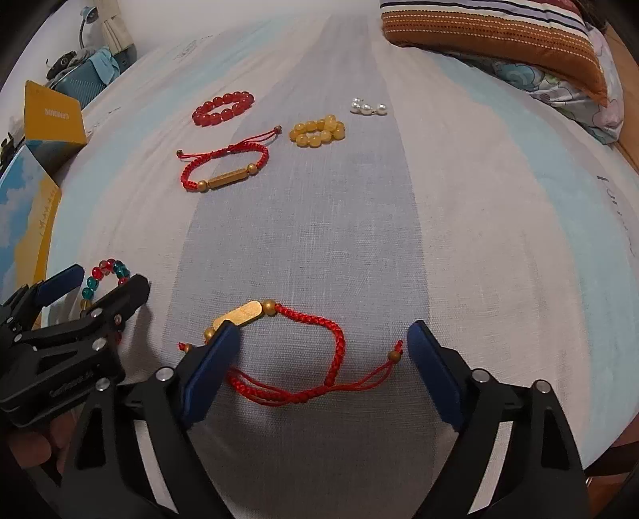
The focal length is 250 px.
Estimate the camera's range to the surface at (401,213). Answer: 5.7 in
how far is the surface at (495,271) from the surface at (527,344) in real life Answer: 2.0 in
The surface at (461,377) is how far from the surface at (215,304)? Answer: 4.7 in
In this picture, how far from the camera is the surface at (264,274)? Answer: 5.1 in
